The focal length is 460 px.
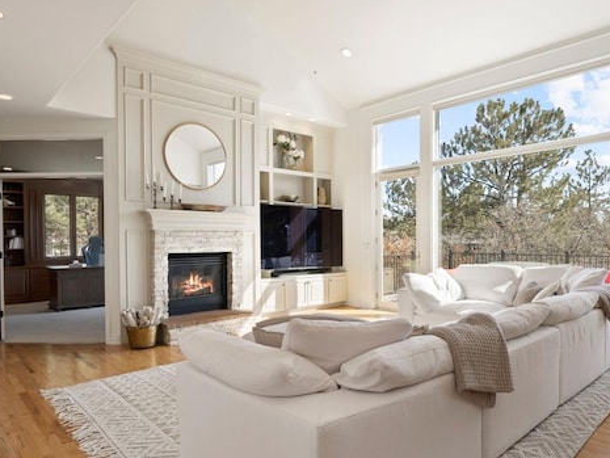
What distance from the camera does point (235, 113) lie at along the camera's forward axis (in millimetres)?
6137

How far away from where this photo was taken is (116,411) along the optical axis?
3078mm

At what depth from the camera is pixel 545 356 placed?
255cm

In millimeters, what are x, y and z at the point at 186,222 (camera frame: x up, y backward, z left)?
(72, -5404, 1370)

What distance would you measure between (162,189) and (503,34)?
14.3 feet

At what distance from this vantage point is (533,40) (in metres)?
5.22

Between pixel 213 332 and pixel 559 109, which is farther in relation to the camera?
pixel 559 109

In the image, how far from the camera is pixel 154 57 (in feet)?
17.5

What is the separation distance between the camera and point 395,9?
5275mm

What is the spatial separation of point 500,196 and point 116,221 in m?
4.64

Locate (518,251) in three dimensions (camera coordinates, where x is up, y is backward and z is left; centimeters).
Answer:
(-28, -557, -268)

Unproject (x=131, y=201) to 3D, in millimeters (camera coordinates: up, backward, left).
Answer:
(301, -5181, 1914)

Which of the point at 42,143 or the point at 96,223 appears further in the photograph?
the point at 96,223

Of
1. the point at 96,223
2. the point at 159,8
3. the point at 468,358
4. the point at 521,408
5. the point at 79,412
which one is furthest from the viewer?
the point at 96,223

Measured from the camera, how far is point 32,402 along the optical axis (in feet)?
10.8

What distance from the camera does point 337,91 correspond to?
23.8 ft

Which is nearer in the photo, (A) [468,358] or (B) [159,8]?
(A) [468,358]

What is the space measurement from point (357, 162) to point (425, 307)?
3.27 meters

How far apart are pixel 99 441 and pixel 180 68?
432 cm

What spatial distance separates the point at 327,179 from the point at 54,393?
5.29 metres

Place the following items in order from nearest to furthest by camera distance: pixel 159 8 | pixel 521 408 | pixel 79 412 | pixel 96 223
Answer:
pixel 521 408, pixel 79 412, pixel 159 8, pixel 96 223

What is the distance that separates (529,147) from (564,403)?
3.49 metres

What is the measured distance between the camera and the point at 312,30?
603 cm
